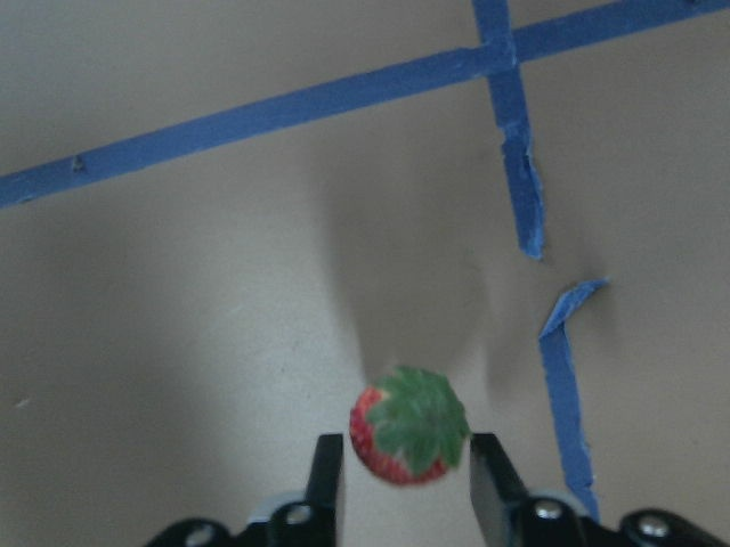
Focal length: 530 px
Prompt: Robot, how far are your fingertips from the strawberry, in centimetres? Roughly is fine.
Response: 2 cm

